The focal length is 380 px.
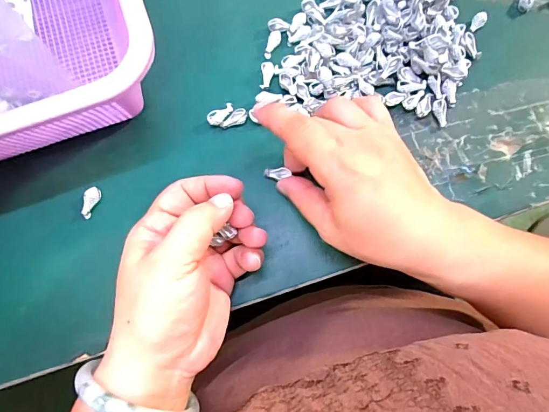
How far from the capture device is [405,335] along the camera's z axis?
254 mm

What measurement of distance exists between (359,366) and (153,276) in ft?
0.39

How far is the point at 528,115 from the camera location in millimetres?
285

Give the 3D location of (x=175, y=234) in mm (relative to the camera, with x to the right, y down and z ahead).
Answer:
(-51, 15, 197)

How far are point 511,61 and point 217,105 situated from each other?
0.764 ft

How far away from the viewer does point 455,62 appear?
0.956 feet

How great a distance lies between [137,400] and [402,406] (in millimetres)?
124

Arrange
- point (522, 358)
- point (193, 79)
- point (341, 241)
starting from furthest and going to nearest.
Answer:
point (193, 79)
point (341, 241)
point (522, 358)

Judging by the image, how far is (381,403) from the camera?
16.6 centimetres

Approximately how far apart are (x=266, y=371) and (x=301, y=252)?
86mm

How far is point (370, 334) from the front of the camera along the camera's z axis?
0.854 feet

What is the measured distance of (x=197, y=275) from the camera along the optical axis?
7.64 inches

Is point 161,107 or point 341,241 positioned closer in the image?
point 341,241

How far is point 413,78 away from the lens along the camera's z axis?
11.43 inches

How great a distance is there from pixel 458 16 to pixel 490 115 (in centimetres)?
8.6

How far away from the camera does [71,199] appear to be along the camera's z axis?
281 millimetres

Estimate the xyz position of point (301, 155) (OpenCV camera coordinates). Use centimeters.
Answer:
(1.5, -2.8, 21.4)

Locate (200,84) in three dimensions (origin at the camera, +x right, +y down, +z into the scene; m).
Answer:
(-0.058, -0.095, 0.298)

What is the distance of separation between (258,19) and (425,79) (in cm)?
14.4

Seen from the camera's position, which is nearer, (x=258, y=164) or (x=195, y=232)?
(x=195, y=232)

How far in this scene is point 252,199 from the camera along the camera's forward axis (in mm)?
278

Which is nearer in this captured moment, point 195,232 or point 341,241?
point 195,232

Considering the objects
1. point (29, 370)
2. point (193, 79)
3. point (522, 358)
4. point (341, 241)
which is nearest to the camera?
point (522, 358)
